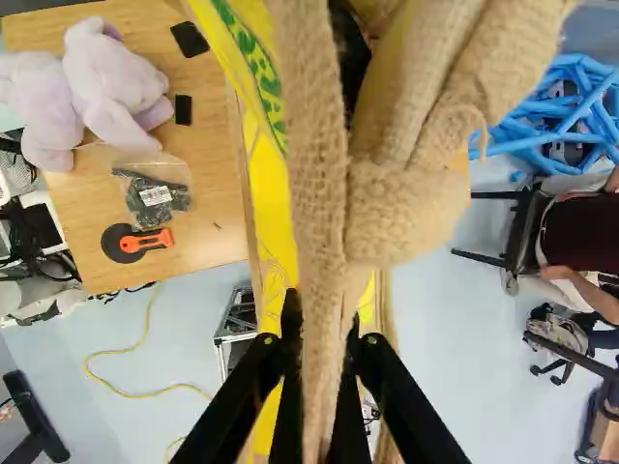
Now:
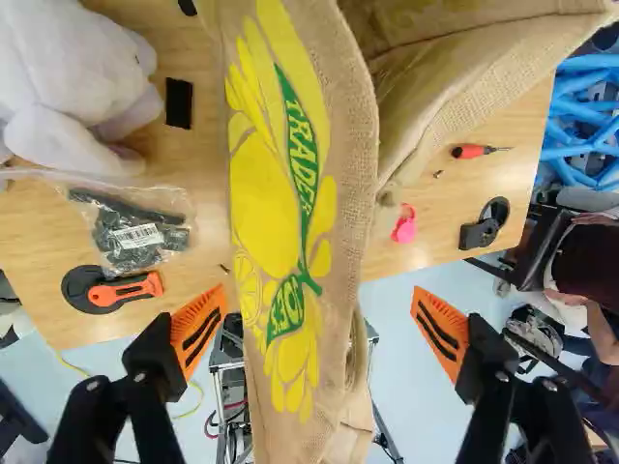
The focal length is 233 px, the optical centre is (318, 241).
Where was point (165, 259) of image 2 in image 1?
[174, 218]
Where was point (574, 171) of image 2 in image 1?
[555, 163]
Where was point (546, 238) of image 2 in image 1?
[528, 219]
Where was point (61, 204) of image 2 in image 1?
[105, 179]
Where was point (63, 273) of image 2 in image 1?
[103, 229]
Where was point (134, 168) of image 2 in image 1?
[156, 145]
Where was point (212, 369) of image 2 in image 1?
[216, 342]
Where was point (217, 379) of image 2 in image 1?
[221, 353]
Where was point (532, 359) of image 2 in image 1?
[565, 362]
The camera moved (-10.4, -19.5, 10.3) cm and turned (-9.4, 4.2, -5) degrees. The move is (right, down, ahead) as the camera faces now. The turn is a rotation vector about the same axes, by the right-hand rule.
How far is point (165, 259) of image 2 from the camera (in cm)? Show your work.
Match in image 1: (174, 218)
Lens distortion: small
Corrected for the turn = (174, 218) rotated by (9.4, -4.2, 5) degrees = (148, 162)
Disparity in y = 162 − 259 = -97 px
Pixels from centre = 162 − 241 = -79 px
Depth = (focal length × move down − pixels from centre × move ahead) / disparity = (233 × (-19.5) − (-79) × 10.3) / (-97) = (-4543.5 − (-813.7)) / (-97) = -3729.8 / (-97) = 38.5 cm
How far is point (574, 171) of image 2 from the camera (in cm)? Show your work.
Match in image 1: (555, 163)
Lens distortion: too large to triangulate
Depth by eye ≈ 140.1 cm
